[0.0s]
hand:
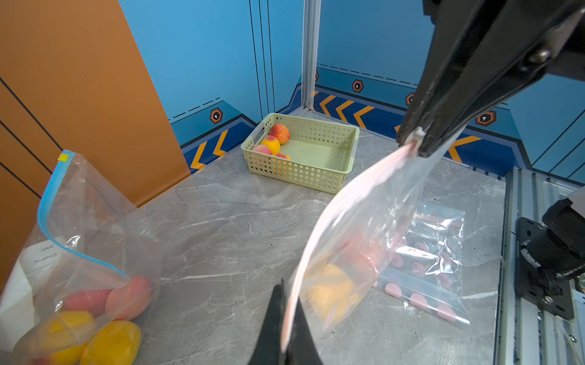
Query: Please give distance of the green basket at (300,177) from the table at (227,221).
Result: Roughly 8.3 inches.
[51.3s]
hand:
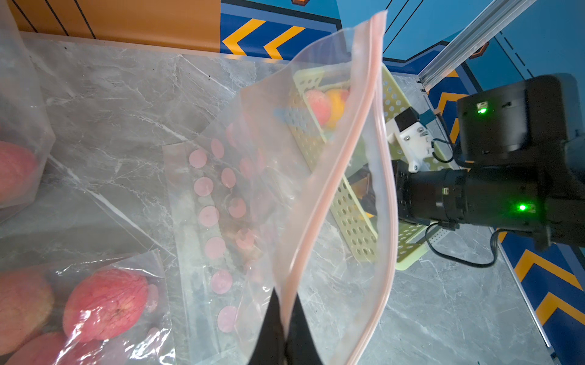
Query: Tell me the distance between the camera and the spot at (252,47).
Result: It's about 16.8 inches away.
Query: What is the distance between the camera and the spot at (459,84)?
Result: About 21.8 inches.
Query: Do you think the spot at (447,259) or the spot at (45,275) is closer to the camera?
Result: The spot at (45,275) sits closer.
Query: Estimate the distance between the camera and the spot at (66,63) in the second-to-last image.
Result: Maybe 13.9 inches.
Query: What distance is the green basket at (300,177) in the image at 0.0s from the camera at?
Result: Maybe 21.2 inches.
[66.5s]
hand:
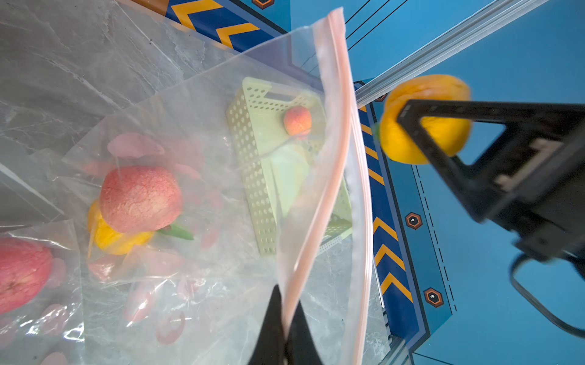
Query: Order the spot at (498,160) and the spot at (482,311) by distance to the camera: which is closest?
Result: Going with the spot at (498,160).
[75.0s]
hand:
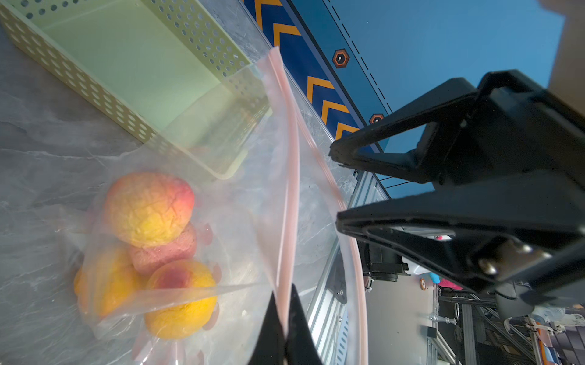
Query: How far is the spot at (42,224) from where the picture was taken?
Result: Somewhere near 8.8 inches.
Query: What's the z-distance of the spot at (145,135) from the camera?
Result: Roughly 10.9 inches from the viewpoint.
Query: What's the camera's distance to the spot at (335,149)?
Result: Around 5.5 inches.
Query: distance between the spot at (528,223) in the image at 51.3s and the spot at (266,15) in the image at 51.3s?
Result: Best guess: 17.5 inches.
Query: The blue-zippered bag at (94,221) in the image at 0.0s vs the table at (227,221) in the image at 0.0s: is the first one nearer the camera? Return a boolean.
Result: true
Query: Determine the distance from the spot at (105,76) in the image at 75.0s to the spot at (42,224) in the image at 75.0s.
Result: Just about 7.7 inches.
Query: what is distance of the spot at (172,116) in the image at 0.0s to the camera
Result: It's 20.8 inches away.
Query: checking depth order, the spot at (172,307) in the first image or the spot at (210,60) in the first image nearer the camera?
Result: Pretty sure it's the spot at (172,307) in the first image.
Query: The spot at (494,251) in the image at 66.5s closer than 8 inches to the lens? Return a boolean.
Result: false
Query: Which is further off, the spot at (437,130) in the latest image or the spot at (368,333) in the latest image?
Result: the spot at (368,333) in the latest image
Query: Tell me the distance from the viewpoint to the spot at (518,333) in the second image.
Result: Somewhere near 14.7 inches.
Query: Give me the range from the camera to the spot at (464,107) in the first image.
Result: It's roughly 3.9 inches from the lens.
